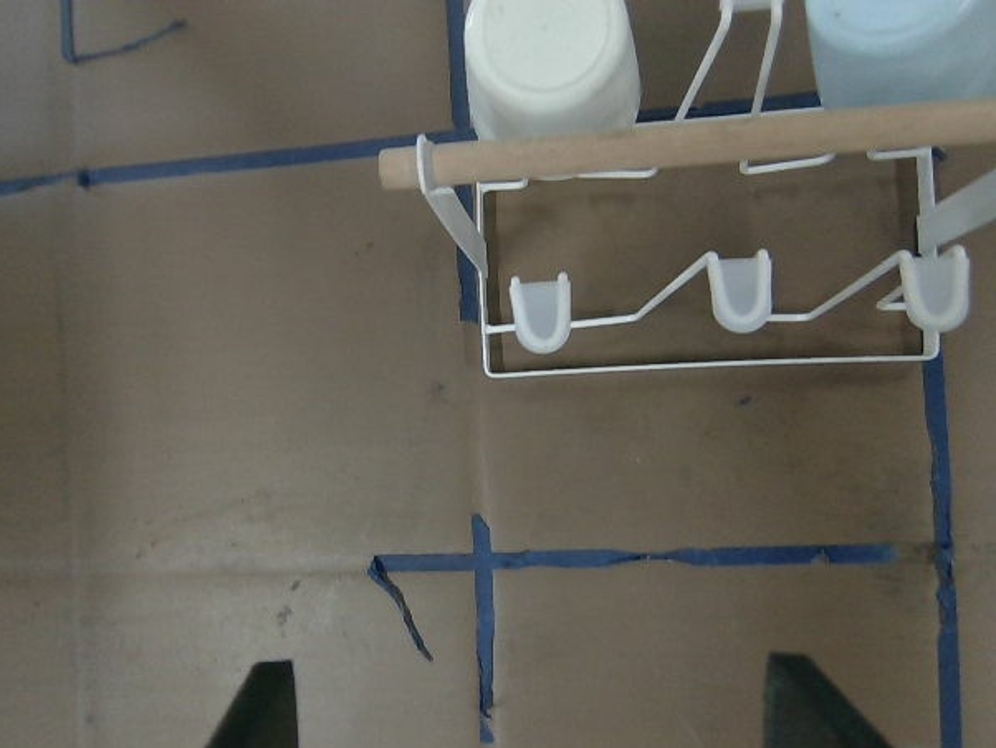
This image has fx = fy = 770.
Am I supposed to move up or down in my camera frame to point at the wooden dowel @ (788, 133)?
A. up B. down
A
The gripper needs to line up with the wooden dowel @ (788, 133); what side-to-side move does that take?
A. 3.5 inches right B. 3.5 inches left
A
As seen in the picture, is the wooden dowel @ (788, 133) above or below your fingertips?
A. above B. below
A
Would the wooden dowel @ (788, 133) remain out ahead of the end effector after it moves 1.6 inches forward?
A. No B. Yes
B
